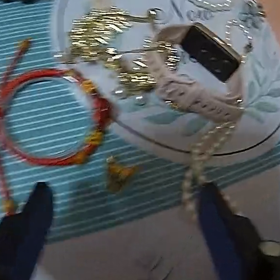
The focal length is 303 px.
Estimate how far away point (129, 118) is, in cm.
18.1
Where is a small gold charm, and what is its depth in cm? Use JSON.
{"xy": [119, 175], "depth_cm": 16.5}
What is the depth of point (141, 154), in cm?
17.3
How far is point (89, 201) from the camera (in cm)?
15.5
